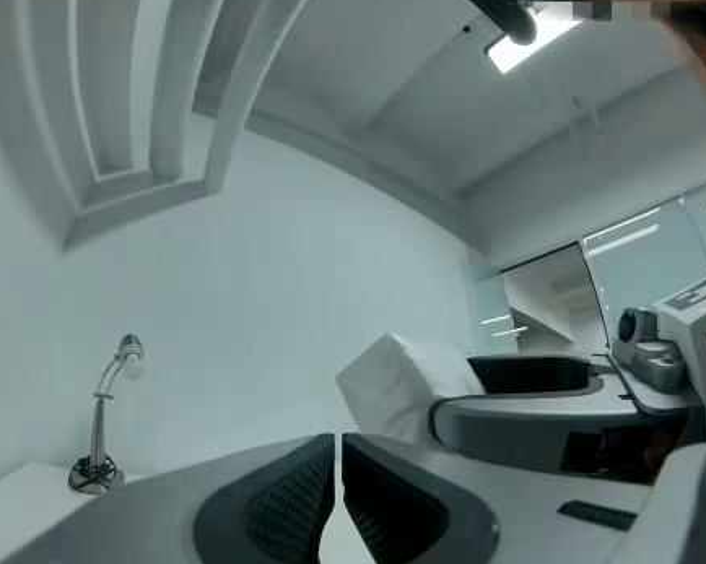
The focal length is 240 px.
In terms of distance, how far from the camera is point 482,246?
2831mm

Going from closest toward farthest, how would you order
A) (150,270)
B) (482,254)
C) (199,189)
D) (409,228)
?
(150,270)
(199,189)
(409,228)
(482,254)

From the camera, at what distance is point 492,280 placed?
2.463 metres

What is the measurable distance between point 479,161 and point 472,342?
2.304m

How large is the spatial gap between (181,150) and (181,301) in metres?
0.610

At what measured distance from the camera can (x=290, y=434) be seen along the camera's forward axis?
80.2cm

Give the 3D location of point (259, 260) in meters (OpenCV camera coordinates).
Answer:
(-0.400, -0.097, 1.016)

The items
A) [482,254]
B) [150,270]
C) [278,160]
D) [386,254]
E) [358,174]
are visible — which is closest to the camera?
[150,270]

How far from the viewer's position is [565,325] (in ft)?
13.590

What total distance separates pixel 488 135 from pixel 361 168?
1.677 m

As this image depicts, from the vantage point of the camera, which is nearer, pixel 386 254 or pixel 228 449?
pixel 228 449

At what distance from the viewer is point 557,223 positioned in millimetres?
2270

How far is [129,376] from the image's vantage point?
378 mm

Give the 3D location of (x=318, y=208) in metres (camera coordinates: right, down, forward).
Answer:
(-0.190, -0.410, 1.345)

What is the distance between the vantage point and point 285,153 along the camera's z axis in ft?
4.503

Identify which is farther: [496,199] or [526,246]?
[496,199]

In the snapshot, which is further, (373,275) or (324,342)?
(373,275)

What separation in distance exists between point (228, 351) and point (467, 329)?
1.737 m

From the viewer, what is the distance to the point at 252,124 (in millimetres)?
1533

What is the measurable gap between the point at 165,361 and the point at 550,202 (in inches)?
138.41

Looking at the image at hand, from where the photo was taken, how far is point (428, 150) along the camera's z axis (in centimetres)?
270.2

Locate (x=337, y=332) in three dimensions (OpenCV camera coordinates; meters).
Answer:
(-0.070, 0.232, 1.110)

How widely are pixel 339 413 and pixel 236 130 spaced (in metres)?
1.187
